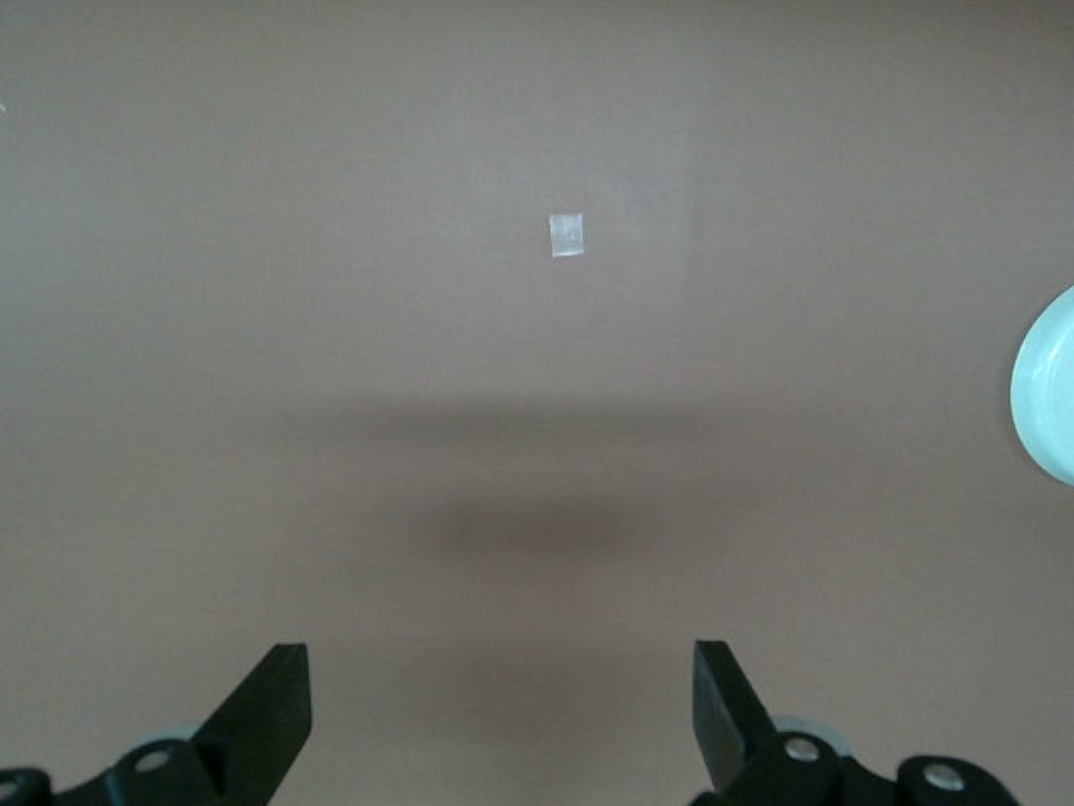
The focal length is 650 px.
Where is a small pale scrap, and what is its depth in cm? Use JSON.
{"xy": [568, 239], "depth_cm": 48.8}
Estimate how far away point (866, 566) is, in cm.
53.9
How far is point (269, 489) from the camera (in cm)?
52.9
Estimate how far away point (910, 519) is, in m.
0.531
